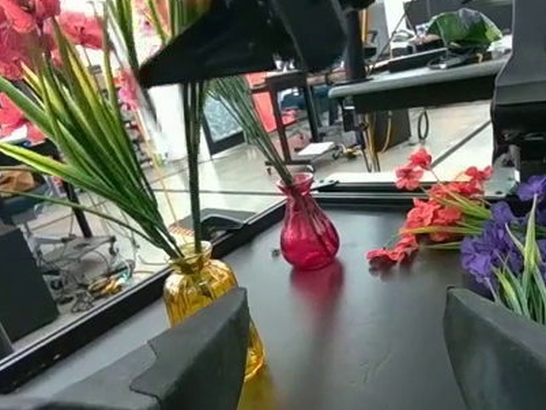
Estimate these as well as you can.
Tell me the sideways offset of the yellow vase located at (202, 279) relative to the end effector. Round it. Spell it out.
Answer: Nine centimetres to the left.
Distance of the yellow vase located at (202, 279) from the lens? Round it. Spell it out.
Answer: Thirty-two centimetres.
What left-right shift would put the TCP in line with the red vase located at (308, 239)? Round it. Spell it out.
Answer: One centimetre to the left.
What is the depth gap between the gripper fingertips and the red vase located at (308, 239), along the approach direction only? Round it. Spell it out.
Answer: Thirty-six centimetres.
